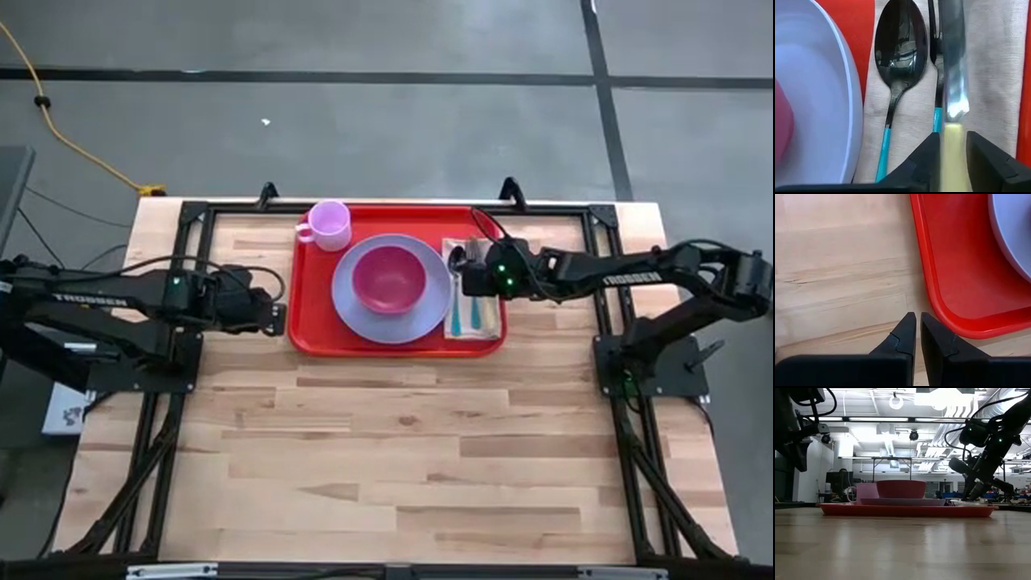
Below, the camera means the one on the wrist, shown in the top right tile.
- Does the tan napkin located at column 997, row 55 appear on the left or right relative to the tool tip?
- Should be right.
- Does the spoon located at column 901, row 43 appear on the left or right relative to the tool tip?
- Should be left.
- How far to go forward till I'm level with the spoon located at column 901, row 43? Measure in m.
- The spoon located at column 901, row 43 is 0.056 m ahead.
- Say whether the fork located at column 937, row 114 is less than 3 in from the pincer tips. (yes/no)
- yes
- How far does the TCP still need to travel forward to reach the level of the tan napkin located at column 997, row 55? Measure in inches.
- Around 1.3 in to go.
